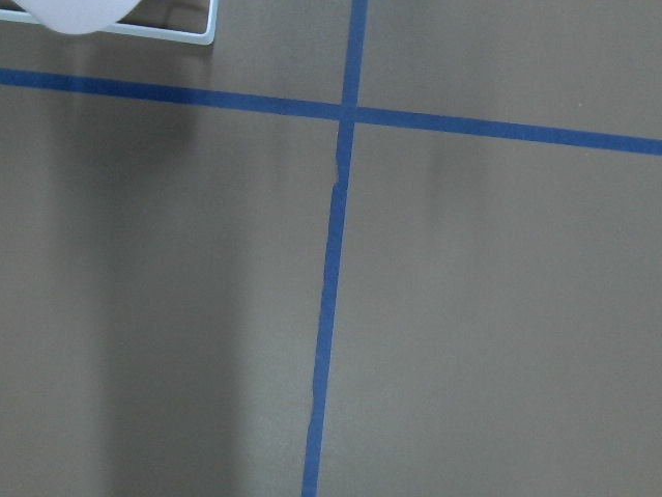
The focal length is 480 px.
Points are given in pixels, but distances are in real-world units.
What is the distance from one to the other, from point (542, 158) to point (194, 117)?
0.225 m

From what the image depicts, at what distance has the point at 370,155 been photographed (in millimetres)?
307

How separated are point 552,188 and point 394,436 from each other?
0.196m

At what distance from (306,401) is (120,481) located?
0.440ft

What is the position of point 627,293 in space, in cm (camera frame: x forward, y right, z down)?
(32.3, 20.0, 3.0)

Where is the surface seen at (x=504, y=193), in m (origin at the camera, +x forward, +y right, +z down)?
(0.313, 0.113, -0.036)

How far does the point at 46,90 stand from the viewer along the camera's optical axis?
0.295 meters

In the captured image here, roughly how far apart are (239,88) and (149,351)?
0.178m

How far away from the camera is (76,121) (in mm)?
297

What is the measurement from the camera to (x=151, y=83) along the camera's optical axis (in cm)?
29.7

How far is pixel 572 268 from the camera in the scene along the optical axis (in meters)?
0.320

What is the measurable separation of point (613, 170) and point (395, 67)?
15.9cm

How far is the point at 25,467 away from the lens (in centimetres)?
31.4

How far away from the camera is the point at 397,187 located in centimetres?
31.0

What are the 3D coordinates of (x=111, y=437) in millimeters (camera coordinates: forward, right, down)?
(315, -144, 124)

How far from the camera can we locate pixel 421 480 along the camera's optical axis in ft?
1.074

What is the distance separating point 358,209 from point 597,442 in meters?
0.232

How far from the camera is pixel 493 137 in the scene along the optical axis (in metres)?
0.310
